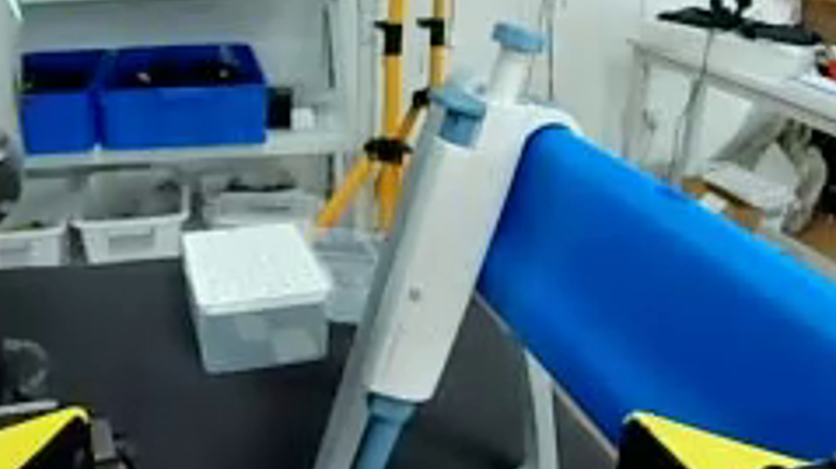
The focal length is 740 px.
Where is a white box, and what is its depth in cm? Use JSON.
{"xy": [257, 281], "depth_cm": 56.7}
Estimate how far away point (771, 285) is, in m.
0.152
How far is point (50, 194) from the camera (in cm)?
205.2
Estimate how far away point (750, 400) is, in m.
0.148
